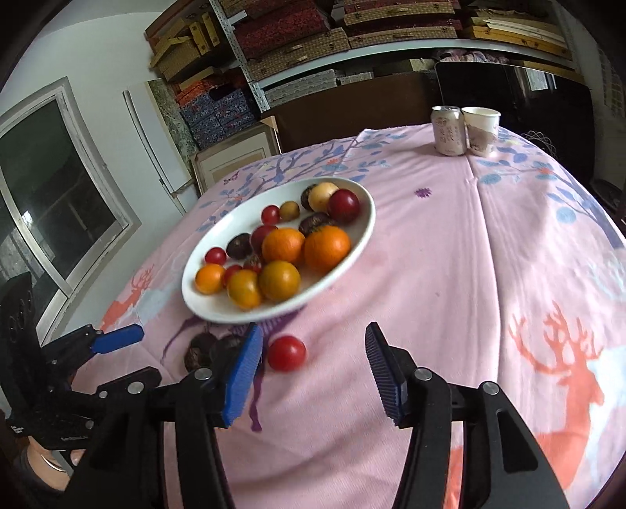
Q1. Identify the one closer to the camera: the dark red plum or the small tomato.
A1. small tomato

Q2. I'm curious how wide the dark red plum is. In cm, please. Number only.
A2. 3.9

